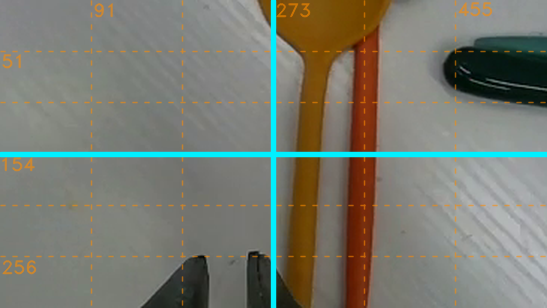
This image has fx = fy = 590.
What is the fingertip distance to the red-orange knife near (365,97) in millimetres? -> 67mm
